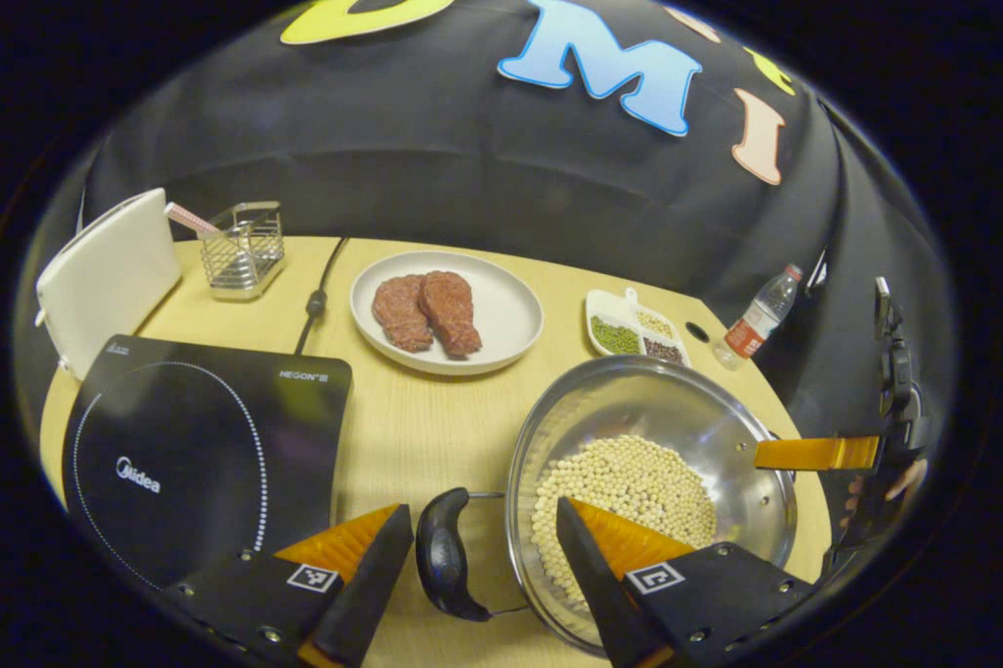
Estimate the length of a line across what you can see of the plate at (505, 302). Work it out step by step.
Actual size ≈ 22.6 cm
Edges: (352, 312), (543, 312)
Size in pixels = 543 - 352 = 191 px
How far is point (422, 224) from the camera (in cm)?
52.3
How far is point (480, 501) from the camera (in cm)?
21.5
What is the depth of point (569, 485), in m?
0.218
